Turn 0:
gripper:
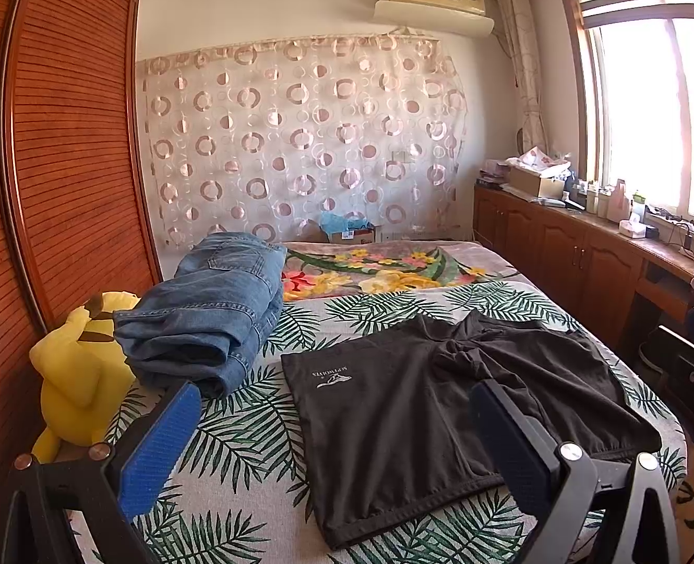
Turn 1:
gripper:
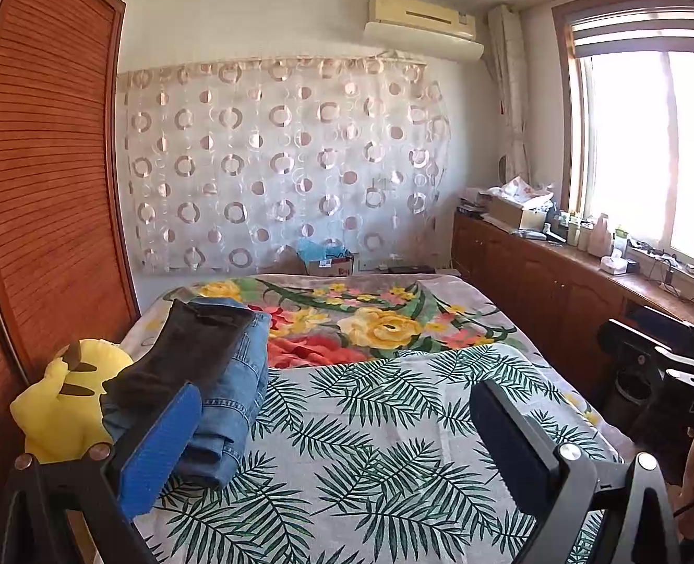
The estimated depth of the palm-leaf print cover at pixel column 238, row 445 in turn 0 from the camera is 27.4 cm.
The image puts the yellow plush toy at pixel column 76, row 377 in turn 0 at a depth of 40.8 cm.
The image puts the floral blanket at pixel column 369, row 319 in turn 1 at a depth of 122.4 cm.
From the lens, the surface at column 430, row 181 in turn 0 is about 216.9 cm away.
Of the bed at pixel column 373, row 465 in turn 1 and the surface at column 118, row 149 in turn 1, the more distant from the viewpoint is the surface at column 118, row 149 in turn 1.
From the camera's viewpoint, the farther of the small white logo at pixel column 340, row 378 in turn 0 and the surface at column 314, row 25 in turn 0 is the surface at column 314, row 25 in turn 0.
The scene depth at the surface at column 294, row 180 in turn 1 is 199.6 cm.
